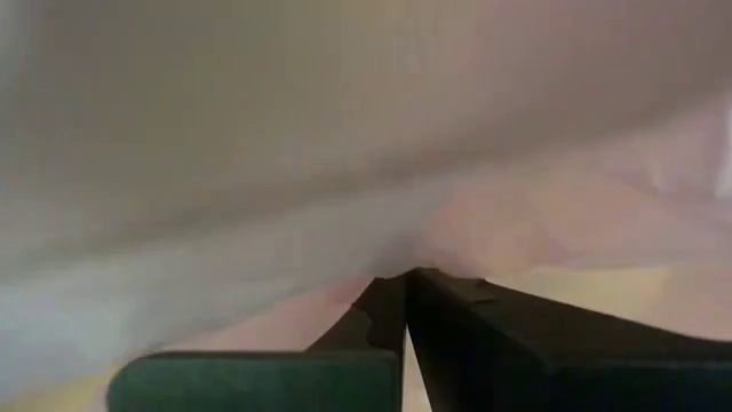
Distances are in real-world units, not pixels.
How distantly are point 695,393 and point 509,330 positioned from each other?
0.98 inches

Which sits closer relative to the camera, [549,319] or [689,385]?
[689,385]

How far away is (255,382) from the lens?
3.5cm

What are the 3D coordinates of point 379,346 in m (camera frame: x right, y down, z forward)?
(0.002, 0.022, 0.059)

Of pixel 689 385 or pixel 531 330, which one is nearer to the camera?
pixel 689 385

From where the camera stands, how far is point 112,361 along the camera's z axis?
0.13m

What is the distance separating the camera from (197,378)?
0.04 m

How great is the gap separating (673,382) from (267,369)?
0.04 metres

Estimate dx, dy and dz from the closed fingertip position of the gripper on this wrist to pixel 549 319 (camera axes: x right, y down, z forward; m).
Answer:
(0.019, 0.000, -0.049)

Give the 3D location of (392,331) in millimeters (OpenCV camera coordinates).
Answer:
(5, 22, 66)

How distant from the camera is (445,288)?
3.19 inches

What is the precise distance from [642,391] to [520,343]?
1.9 centimetres

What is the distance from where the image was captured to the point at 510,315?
0.06 m

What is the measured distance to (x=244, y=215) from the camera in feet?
0.43

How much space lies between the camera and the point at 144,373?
0.04 m

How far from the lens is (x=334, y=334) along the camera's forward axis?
6.3cm

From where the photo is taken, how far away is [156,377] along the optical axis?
0.124 ft

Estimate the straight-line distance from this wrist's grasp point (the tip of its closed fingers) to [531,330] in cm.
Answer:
5.5

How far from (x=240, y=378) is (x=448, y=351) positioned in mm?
34

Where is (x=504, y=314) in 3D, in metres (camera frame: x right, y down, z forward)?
(0.024, 0.018, 0.065)

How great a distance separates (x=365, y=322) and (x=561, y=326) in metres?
0.03
